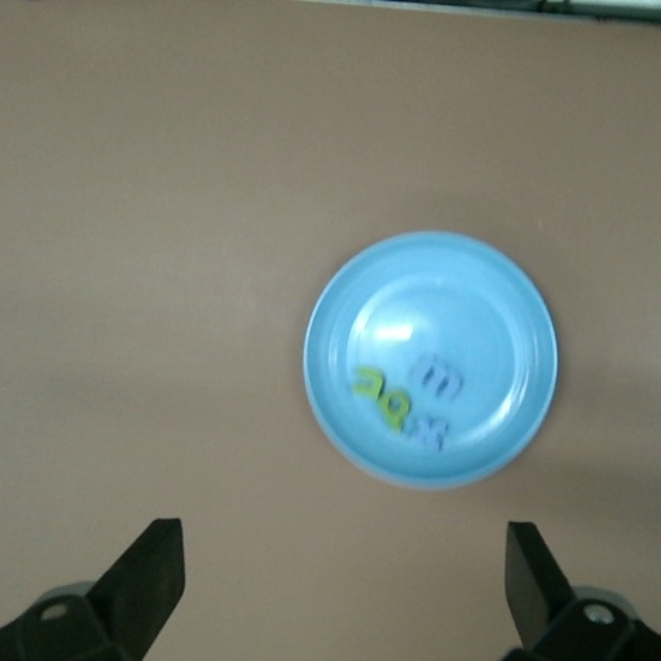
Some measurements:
how far left right up down to get on the blue plate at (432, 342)
=> Right: 2.1 in and up: 1.5 in.
After a 20 in push forward along its pointing axis, is the end effector still shy of the blue plate? Return a boolean.
=> False
